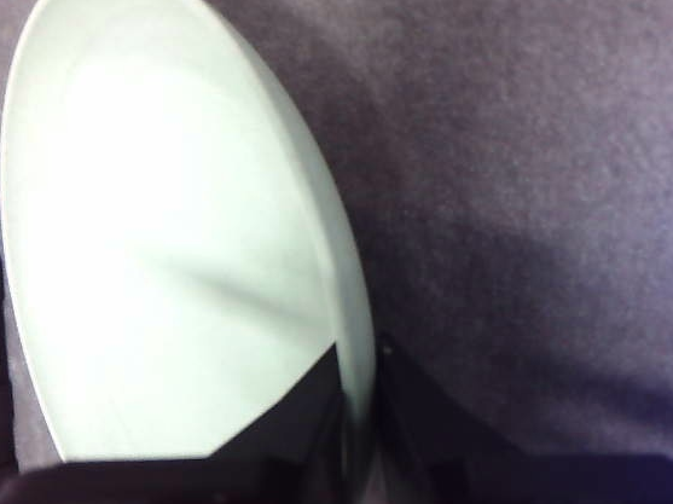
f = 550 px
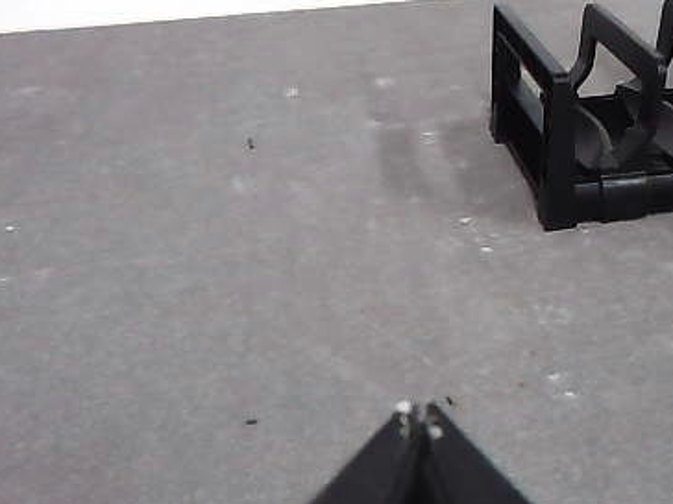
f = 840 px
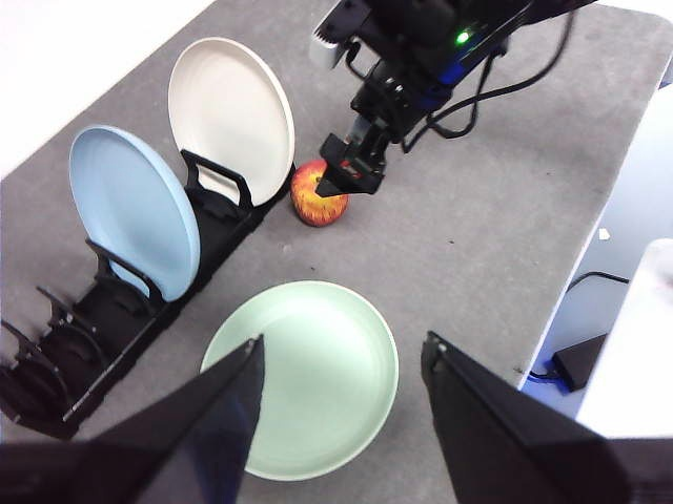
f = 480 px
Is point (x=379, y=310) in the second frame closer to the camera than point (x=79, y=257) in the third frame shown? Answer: Yes.
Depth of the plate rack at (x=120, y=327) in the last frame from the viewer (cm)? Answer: 55.0
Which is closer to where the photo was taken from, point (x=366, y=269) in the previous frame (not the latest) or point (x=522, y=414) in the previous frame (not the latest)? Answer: point (x=522, y=414) in the previous frame (not the latest)
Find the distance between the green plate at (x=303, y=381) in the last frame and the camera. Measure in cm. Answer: 49.0
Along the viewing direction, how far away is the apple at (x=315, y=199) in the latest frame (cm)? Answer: 54.8
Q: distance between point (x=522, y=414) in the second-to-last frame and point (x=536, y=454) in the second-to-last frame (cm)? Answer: 2.0
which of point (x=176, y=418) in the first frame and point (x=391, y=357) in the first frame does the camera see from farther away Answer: point (x=176, y=418) in the first frame
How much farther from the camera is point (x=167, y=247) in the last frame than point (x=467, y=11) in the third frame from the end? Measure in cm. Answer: 41.1
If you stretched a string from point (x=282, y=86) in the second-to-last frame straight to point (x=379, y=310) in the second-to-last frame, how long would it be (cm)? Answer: 27.4
